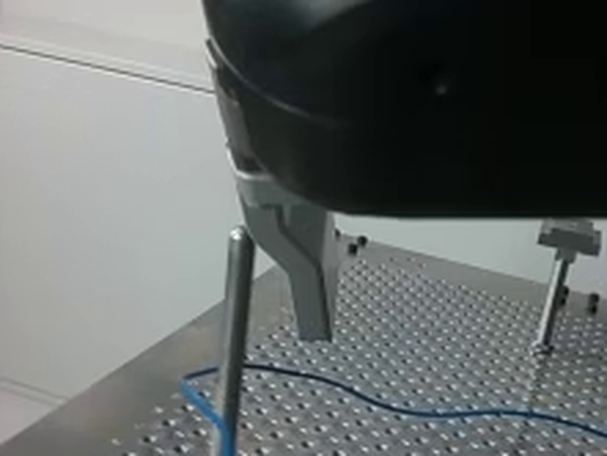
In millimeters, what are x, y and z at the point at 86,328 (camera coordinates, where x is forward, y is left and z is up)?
(1662, 410, -194)

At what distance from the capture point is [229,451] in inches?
15.66

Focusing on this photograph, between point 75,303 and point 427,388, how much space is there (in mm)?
1193

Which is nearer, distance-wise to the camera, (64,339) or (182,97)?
(182,97)

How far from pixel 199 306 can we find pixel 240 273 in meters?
1.191

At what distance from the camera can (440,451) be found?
1.641 ft

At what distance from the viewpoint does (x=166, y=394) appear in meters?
0.536

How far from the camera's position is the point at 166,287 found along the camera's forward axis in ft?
5.113

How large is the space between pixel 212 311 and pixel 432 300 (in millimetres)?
196

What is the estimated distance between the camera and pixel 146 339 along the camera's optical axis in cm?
161.4

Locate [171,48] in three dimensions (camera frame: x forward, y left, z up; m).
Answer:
(1.661, 0.245, 0.339)

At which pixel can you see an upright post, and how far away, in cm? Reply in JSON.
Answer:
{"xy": [232, 366], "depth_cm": 38.5}

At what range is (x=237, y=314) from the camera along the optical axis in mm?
376

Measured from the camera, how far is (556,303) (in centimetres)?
64.2

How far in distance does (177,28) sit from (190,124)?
338 mm

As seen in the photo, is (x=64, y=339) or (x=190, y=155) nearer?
(x=190, y=155)

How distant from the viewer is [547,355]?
64.5cm

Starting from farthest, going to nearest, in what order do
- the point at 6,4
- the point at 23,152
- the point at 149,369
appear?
the point at 6,4 → the point at 23,152 → the point at 149,369
